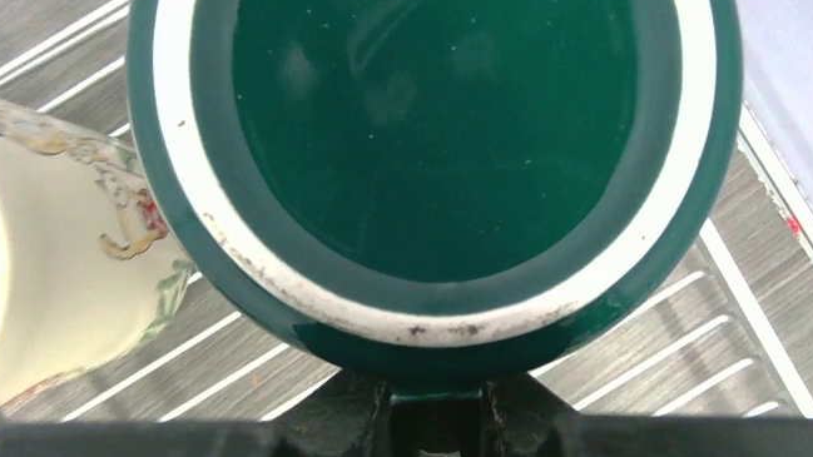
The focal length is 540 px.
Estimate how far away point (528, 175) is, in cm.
9.8
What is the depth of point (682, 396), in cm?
29.5
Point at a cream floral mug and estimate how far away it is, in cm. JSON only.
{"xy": [60, 269], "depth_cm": 15.1}
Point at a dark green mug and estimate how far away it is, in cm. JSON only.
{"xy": [432, 129], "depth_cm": 10.0}
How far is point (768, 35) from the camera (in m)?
0.277
